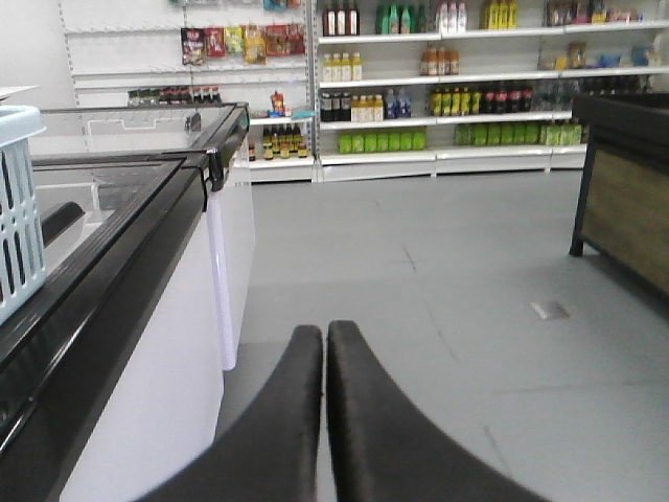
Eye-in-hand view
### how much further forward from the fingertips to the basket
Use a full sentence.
The approach depth from the fingertips to the basket is about 11.2 inches.

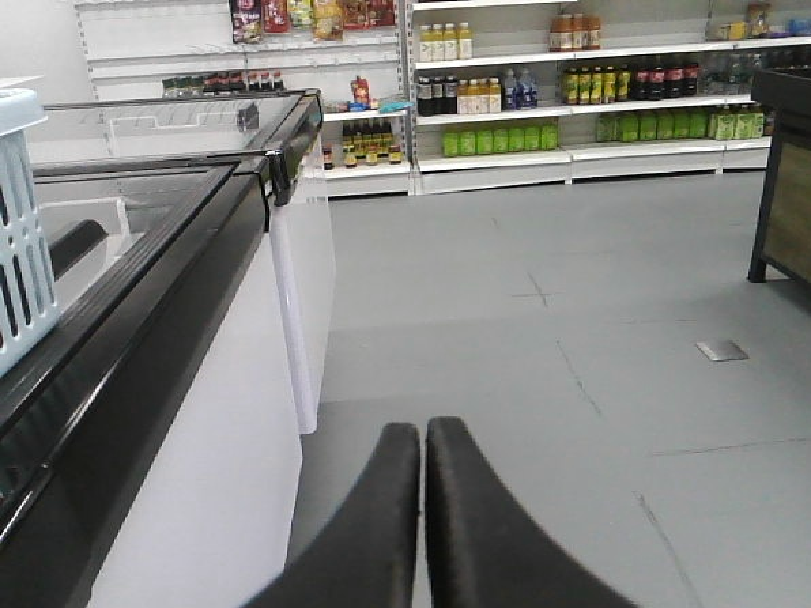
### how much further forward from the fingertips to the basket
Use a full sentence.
The approach depth from the fingertips to the basket is about 11.4 inches.

